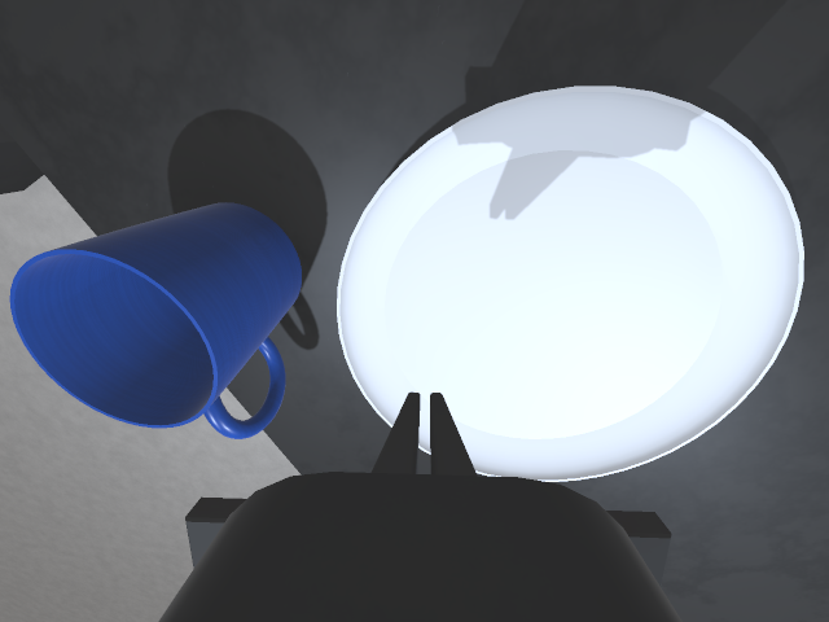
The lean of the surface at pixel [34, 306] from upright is 1°.
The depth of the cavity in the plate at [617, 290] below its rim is 16 mm.
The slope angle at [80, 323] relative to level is 89°.
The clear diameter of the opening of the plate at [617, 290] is 249 mm.
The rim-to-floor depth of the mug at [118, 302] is 94 mm.
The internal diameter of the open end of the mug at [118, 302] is 85 mm.
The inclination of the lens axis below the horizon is 62°.
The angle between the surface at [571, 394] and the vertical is 90°.
